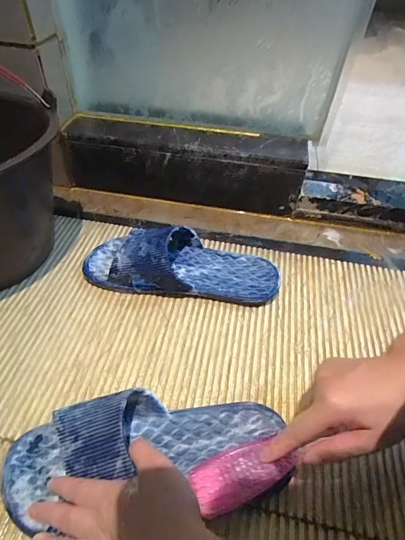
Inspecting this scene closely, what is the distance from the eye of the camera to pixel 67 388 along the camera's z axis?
0.390 meters

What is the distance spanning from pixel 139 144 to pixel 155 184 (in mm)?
74

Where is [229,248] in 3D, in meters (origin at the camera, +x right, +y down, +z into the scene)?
(0.043, -0.035, 0.567)

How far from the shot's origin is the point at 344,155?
2.615ft

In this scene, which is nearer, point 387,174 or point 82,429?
point 82,429

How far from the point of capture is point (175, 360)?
0.424m

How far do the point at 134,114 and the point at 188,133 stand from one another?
0.373ft

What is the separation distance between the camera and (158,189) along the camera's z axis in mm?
635

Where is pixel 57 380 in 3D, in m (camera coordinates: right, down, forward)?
(-0.171, 0.130, 0.395)

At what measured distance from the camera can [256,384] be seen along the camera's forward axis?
409mm

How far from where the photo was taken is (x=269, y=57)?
1.715 ft

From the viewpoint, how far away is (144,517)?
23.2 cm

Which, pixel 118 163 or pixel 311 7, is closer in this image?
pixel 311 7

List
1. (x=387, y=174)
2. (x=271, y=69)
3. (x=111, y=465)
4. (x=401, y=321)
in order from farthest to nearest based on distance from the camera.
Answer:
1. (x=387, y=174)
2. (x=271, y=69)
3. (x=401, y=321)
4. (x=111, y=465)

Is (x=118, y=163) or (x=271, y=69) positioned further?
(x=118, y=163)

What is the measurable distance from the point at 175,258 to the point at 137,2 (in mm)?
387

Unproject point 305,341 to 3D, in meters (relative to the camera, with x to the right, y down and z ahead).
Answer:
(0.131, 0.091, 0.451)

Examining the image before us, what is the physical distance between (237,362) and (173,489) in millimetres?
202

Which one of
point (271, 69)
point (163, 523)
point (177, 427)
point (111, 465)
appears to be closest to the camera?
point (163, 523)

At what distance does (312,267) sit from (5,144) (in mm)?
523

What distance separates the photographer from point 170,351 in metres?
0.432

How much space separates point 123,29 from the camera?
54.9 centimetres

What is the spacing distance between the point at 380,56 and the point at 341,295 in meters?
1.418
